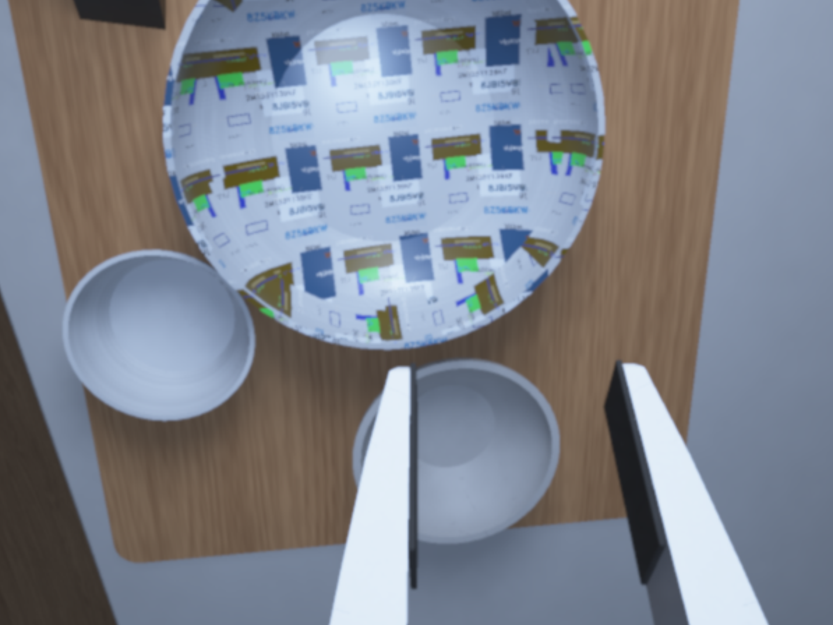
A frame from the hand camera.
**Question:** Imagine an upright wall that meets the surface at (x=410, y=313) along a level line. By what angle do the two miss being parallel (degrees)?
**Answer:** Around 32°.

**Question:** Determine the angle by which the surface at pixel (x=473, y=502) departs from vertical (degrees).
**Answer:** Around 41°.

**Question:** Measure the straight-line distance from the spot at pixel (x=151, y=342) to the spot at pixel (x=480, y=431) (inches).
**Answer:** Around 8.3 inches.

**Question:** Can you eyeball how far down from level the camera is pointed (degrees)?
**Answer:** Around 69°.

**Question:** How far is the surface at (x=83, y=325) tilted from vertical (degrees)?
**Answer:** Around 19°.

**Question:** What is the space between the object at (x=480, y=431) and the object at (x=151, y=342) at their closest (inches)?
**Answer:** Around 2.8 inches.

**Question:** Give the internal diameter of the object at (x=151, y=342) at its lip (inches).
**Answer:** Around 3.7 inches.

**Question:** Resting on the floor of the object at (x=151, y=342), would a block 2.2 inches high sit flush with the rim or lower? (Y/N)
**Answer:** N.

